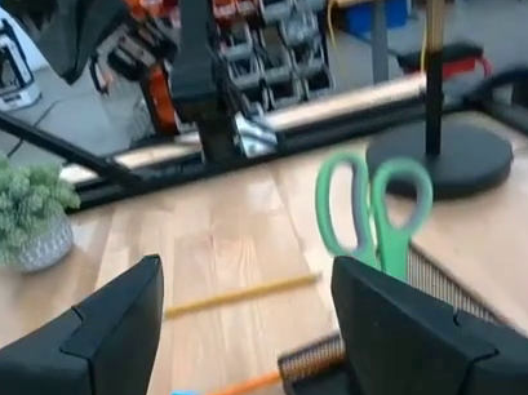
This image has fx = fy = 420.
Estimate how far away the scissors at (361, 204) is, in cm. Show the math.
Real size ≈ 7.0 cm
Endpoints: (315, 189), (421, 225)
Apparent size = √((421 - 315)² + (225 - 189)²) = 112 px
Depth = focal length · real size / apparent size = 420 · 7.0 / 112 = 26.2 cm
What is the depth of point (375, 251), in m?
0.264
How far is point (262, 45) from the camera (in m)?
2.139
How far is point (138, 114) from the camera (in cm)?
338.0
